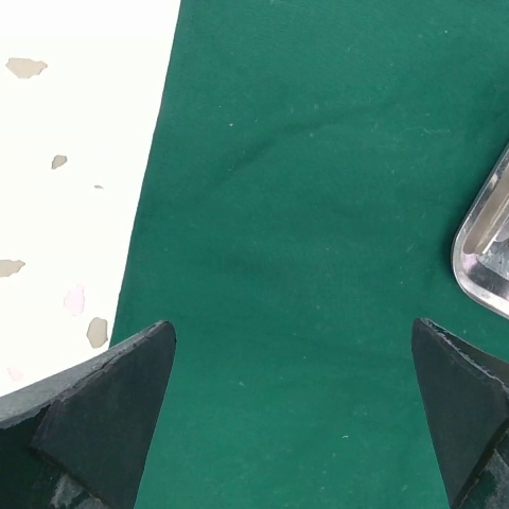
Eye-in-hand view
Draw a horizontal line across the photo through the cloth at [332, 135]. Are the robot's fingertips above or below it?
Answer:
below
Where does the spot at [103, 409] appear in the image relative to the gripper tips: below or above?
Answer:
below
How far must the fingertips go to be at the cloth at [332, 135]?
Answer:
roughly 126mm
